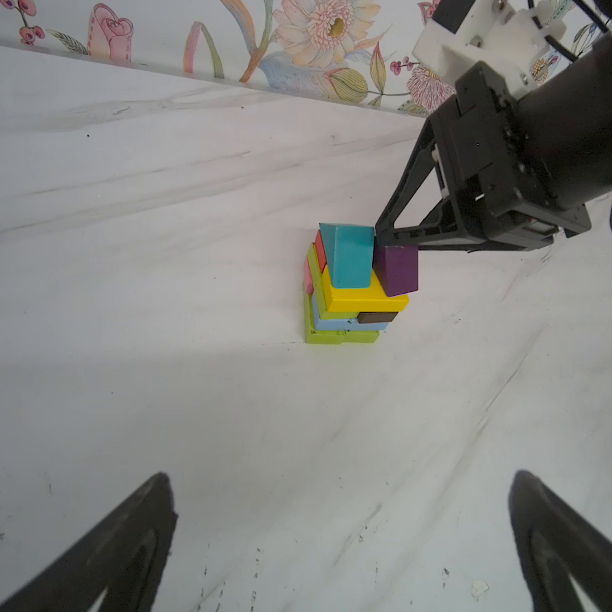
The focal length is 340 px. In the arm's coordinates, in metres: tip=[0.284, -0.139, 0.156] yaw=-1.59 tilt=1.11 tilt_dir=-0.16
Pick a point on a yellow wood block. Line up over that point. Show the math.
Yellow wood block: pixel (366, 300)
Going straight down, the gripper lands at: (275, 533)
Offset right in the image: about 0.045 m
Offset up in the image: about 0.128 m
Image right, in the arm's axes = (cos(yaw), sin(yaw)) = (cos(-1.59), sin(-1.59)) = (-0.019, -1.000)
Image up, in the arm's axes = (-sin(yaw), cos(yaw)) = (1.000, -0.019)
Move = offset right * image right + offset up * image up = 0.045 * (-0.019, -1.000) + 0.128 * (1.000, -0.019) = (0.127, -0.047) m
Goal = tip + move = (0.284, -0.139) + (0.127, -0.047) = (0.411, -0.186) m
Length of the move = sqrt(0.127^2 + (-0.047)^2) = 0.135 m
Lined up before moving (within 0.02 m)? 0.135 >= 0.02, so no
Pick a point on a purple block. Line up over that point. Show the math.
Purple block: pixel (397, 260)
Going straight down, the gripper lands at: (275, 533)
Offset right in the image: about 0.061 m
Offset up in the image: about 0.150 m
Image right, in the arm's axes = (cos(yaw), sin(yaw)) = (cos(-1.59), sin(-1.59)) = (-0.019, -1.000)
Image up, in the arm's axes = (-sin(yaw), cos(yaw)) = (1.000, -0.019)
Move = offset right * image right + offset up * image up = 0.061 * (-0.019, -1.000) + 0.150 * (1.000, -0.019) = (0.149, -0.064) m
Goal = tip + move = (0.284, -0.139) + (0.149, -0.064) = (0.433, -0.203) m
Length of the move = sqrt(0.149^2 + (-0.064)^2) = 0.162 m
Lined up before moving (within 0.02 m)? 0.162 >= 0.02, so no
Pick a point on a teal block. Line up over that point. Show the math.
Teal block: pixel (349, 240)
Going straight down, the gripper lands at: (275, 533)
Offset right in the image: about 0.025 m
Offset up in the image: about 0.155 m
Image right, in the arm's axes = (cos(yaw), sin(yaw)) = (cos(-1.59), sin(-1.59)) = (-0.019, -1.000)
Image up, in the arm's axes = (-sin(yaw), cos(yaw)) = (1.000, -0.019)
Move = offset right * image right + offset up * image up = 0.025 * (-0.019, -1.000) + 0.155 * (1.000, -0.019) = (0.155, -0.028) m
Goal = tip + move = (0.284, -0.139) + (0.155, -0.028) = (0.439, -0.167) m
Length of the move = sqrt(0.155^2 + (-0.028)^2) = 0.158 m
Lined up before moving (within 0.02 m)? 0.158 >= 0.02, so no
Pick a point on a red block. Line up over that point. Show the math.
Red block: pixel (319, 243)
Going straight down, the gripper lands at: (275, 533)
Offset right in the image: about 0.009 m
Offset up in the image: about 0.173 m
Image right, in the arm's axes = (cos(yaw), sin(yaw)) = (cos(-1.59), sin(-1.59)) = (-0.019, -1.000)
Image up, in the arm's axes = (-sin(yaw), cos(yaw)) = (1.000, -0.019)
Move = offset right * image right + offset up * image up = 0.009 * (-0.019, -1.000) + 0.173 * (1.000, -0.019) = (0.173, -0.012) m
Goal = tip + move = (0.284, -0.139) + (0.173, -0.012) = (0.457, -0.151) m
Length of the move = sqrt(0.173^2 + (-0.012)^2) = 0.173 m
Lined up before moving (within 0.02 m)? 0.173 >= 0.02, so no
